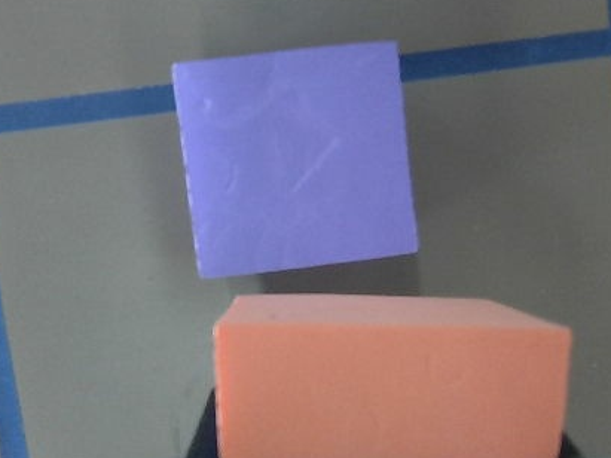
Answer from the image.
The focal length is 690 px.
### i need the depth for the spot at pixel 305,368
The depth is 11.4 centimetres.

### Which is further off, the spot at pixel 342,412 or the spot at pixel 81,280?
The spot at pixel 81,280, I'd say.

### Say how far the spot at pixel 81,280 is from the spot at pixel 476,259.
Roughly 13.6 centimetres.

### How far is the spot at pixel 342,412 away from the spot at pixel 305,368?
Around 1.0 centimetres.

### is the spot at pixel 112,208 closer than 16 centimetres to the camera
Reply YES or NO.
NO

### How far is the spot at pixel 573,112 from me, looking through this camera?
I'd estimate 24.1 centimetres.

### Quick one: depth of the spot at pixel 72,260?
23.5 centimetres from the camera.

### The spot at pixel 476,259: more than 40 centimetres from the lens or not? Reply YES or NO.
NO

